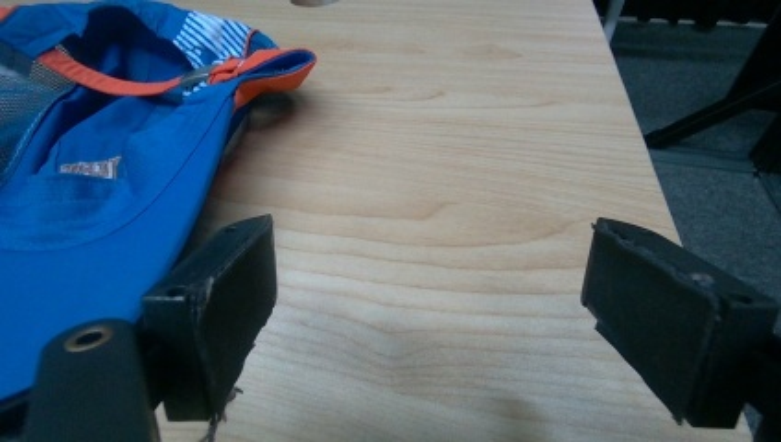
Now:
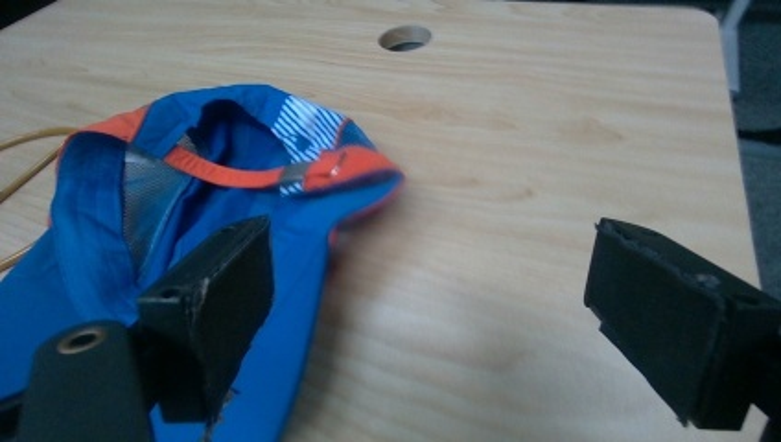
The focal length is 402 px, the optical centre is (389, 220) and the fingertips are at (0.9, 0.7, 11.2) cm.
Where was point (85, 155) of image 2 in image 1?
out of view
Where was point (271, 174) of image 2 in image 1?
[172, 82]
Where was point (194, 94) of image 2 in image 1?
[78, 5]
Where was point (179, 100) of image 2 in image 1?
[60, 9]
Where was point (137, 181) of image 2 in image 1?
[2, 93]
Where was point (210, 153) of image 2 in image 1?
[100, 68]
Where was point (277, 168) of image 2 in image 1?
[178, 76]
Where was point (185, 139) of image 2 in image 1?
[66, 46]
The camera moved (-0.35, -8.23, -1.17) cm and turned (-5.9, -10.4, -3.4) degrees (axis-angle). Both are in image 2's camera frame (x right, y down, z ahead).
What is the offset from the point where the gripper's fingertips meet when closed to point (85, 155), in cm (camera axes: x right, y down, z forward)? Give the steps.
Match in image 1: out of view, so can't triangulate
Depth by eye ≈ 23.5 cm
Right of the camera ≈ -18.0 cm
Down from the camera ≈ -3.8 cm
Offset = (right, down, depth) - fingertips = (-18.0, -3.8, 23.5) - (0.9, 0.7, 11.2) = (-18.9, -4.5, 12.3) cm
Between the fingers? no
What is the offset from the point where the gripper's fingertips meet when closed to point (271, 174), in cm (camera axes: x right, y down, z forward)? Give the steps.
Match in image 1: (172, 82)
Lens distortion: small
Without the rotation = (172, 82) rotated by (5.9, 10.4, 3.4) degrees = (261, 36)
Disparity in y = 36 - 174 = -138 px
Pixels from centre = 36 - 220 = -184 px
Depth = (focal length * move down - pixels from centre * move ahead) / disparity = (402 * (-8.23) - (-184) * (-1.17)) / (-138) = (-3308.46 - 215.28) / (-138) = -3523.74 / (-138) = 25.5 cm
Right of the camera = (x - centre x) * depth / focal length = (271 - 389) * 25.5 / 402 = -7.5 cm
Down from the camera = (y - centre y) * depth / focal length = (174 - 220) * 25.5 / 402 = -2.9 cm
Offset = (right, down, depth) - fingertips = (-7.5, -2.9, 25.5) - (0.9, 0.7, 11.2) = (-8.4, -3.6, 14.3) cm
Between the fingers? no
